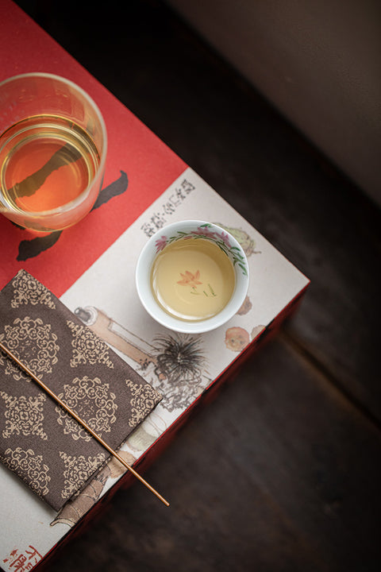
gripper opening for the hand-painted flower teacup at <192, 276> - 68 millimetres.
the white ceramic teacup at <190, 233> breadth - 67 millimetres.
